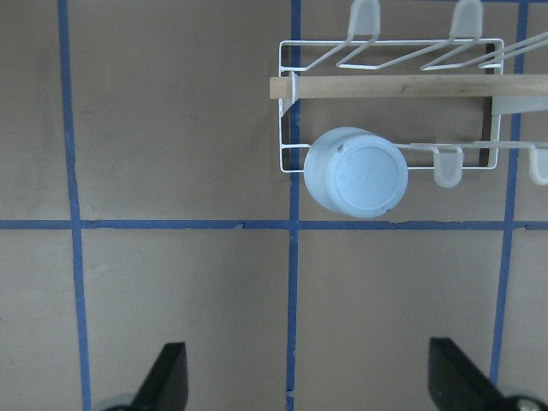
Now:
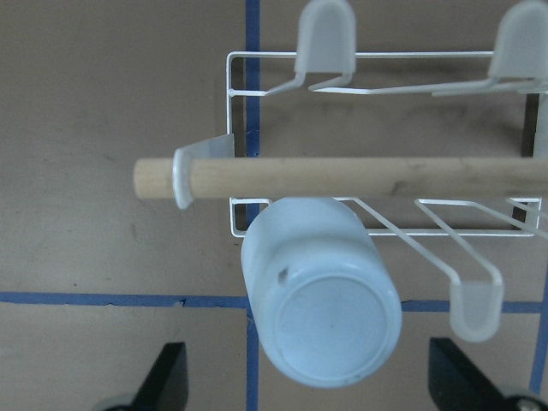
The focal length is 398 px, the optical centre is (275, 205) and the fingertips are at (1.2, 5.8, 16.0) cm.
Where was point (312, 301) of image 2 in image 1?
[357, 162]
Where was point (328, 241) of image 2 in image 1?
[363, 133]
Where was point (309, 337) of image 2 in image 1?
[355, 184]
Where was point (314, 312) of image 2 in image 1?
[358, 168]
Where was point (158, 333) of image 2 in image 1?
[224, 249]
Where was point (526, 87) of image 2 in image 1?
[483, 62]
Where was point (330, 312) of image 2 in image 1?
[367, 169]
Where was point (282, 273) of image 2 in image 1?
[339, 147]
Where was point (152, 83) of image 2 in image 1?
[224, 64]
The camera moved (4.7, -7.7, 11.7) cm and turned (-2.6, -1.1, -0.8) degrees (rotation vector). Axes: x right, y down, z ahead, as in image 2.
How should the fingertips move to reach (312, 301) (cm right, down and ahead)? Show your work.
Same point in image 1: (357, 162)
Lens distortion: small
With the camera's turn undone = (357, 162) rotated by (2.6, 1.1, 0.8) degrees = (366, 145)
Shift in y = 145 - 301 = -156 px
Pixels from centre = 145 - 205 = -60 px
Depth = (focal length * move down - pixels from centre * move ahead) / shift = (398 * (-7.7) - (-60) * 11.7) / (-156) = (-3064.6 - (-702)) / (-156) = -2362.6 / (-156) = 15.1 cm
Right of the camera = (x - centre x) * depth / focal length = (312 - 275) * 15.1 / 398 = 1.4 cm
Down from the camera = (y - centre y) * depth / focal length = (301 - 205) * 15.1 / 398 = 3.6 cm
Offset = (right, down, depth) - fingertips = (1.4, 3.6, 15.1) - (1.2, 5.8, 16.0) = (0.2, -2.2, -0.9) cm
Between the fingers? no
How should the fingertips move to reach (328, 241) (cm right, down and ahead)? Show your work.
Same point in image 1: (363, 133)
Lens distortion: small
With the camera's turn undone = (363, 133) rotated by (2.6, 1.1, 0.8) degrees = (373, 115)
Shift in y = 115 - 241 = -126 px
Pixels from centre = 115 - 205 = -90 px
Depth = (focal length * move down - pixels from centre * move ahead) / shift = (398 * (-7.7) - (-90) * 11.7) / (-126) = (-3064.6 - (-1053)) / (-126) = -2011.6 / (-126) = 16.0 cm
Right of the camera = (x - centre x) * depth / focal length = (328 - 275) * 16.0 / 398 = 2.1 cm
Down from the camera = (y - centre y) * depth / focal length = (241 - 205) * 16.0 / 398 = 1.4 cm
Offset = (right, down, depth) - fingertips = (2.1, 1.4, 16.0) - (1.2, 5.8, 16.0) = (0.9, -4.4, 0.0) cm
Between the fingers? no
